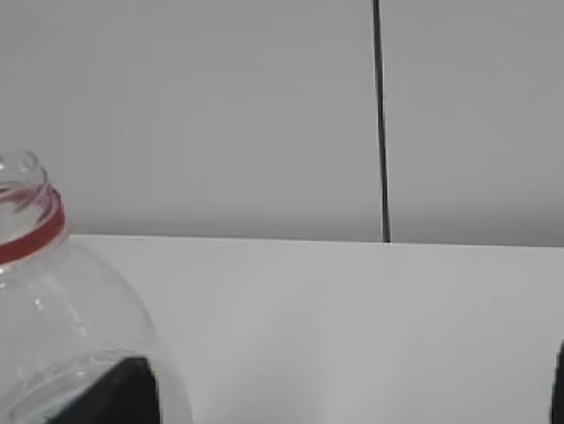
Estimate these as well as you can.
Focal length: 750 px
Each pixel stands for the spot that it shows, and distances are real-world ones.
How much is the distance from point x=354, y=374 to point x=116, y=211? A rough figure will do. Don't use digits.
Twenty-five centimetres.
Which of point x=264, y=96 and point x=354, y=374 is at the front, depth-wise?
Point x=354, y=374.
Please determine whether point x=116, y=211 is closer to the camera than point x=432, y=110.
No.
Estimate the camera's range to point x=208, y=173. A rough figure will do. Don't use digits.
Fifty-four centimetres.
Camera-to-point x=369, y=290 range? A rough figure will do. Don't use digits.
Forty-eight centimetres.
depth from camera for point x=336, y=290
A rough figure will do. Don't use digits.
Forty-eight centimetres.
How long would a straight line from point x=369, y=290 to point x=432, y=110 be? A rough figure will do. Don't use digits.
Twelve centimetres.
